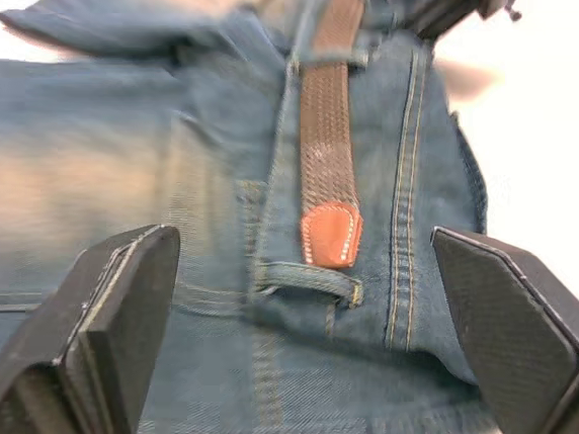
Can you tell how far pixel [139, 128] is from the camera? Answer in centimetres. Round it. Estimated at 29 centimetres.
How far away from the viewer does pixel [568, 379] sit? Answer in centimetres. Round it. That's 6 centimetres.
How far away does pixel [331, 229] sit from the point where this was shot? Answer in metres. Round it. Roughly 0.23 metres.
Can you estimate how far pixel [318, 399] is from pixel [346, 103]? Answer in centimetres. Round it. approx 19 centimetres
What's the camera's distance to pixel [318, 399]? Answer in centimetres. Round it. About 20 centimetres from the camera.
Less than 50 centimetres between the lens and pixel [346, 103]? Yep
